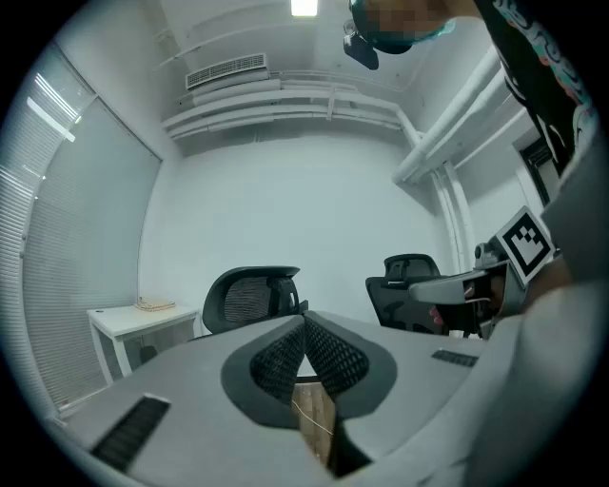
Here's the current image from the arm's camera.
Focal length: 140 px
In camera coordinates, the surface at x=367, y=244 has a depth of 1.246m.
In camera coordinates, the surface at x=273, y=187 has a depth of 1.360m.
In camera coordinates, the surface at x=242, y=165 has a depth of 1.426m.
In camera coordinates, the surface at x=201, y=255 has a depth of 1.231m.
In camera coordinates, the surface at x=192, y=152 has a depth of 1.504m.
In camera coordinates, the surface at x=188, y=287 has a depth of 1.167m.
